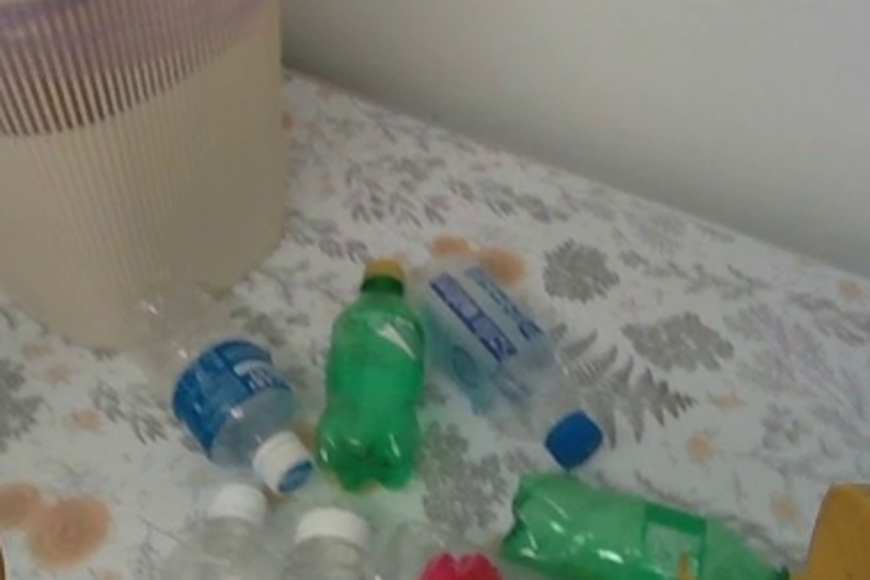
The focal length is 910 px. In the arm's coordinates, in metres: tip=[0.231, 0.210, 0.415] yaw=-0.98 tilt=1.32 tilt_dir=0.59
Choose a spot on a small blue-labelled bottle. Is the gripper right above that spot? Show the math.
Small blue-labelled bottle: pixel (225, 400)
Going straight down, the gripper lands: below the image
Error right in the image ~ -0.105 m
Error up in the image ~ 0.271 m
Image right, in the arm's axes = (cos(yaw), sin(yaw)) = (cos(-0.98), sin(-0.98)) = (0.557, -0.830)
Image up, in the arm's axes = (-sin(yaw), cos(yaw)) = (0.830, 0.557)
Move = error right * image right + error up * image up = -0.105 * (0.557, -0.830) + 0.271 * (0.830, 0.557) = (0.166, 0.238) m
New position = tip + move = (0.231, 0.210) + (0.166, 0.238) = (0.397, 0.448) m
Distance to move = sqrt(0.166**2 + 0.238**2) = 0.290 m
Lined up (within 0.02 m)? 0.290 >= 0.02, so no
